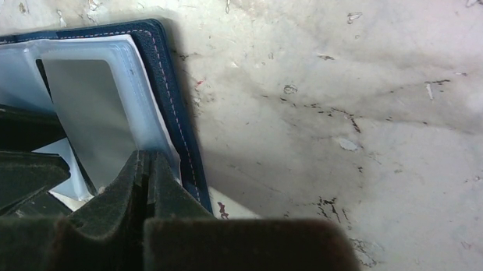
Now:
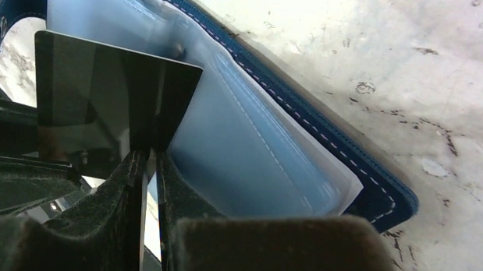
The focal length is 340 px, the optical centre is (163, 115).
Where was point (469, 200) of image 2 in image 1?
[374, 165]
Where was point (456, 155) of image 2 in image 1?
[360, 132]
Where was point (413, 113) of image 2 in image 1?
[326, 104]
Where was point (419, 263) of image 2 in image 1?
[351, 221]
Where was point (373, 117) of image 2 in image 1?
[299, 111]
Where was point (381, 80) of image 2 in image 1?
[300, 82]
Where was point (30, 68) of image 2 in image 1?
out of view
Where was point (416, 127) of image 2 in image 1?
[330, 115]
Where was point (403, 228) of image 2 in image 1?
[336, 195]
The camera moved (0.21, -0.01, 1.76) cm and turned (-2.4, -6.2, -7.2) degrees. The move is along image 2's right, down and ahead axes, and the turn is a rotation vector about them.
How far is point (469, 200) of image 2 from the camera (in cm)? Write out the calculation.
Same point in image 1: (374, 165)
Lens distortion: small
Corrected for the turn = (374, 165) rotated by (2.4, 6.2, 7.2) degrees = (419, 184)
Parallax in x = 419 - 469 = -50 px
Pixels from centre = 419 - 163 = 256 px
Depth = (focal length * move right - pixels from centre * move ahead) / parallax = (340 * 0.21 - 256 * 1.76) / (-50) = (71.4 - 450.56) / (-50) = -379.16 / (-50) = 7.6 cm
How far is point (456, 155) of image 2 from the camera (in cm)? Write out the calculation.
Same point in image 1: (360, 132)
Lens distortion: too large to triangulate
Estimated depth: about 7.2 cm
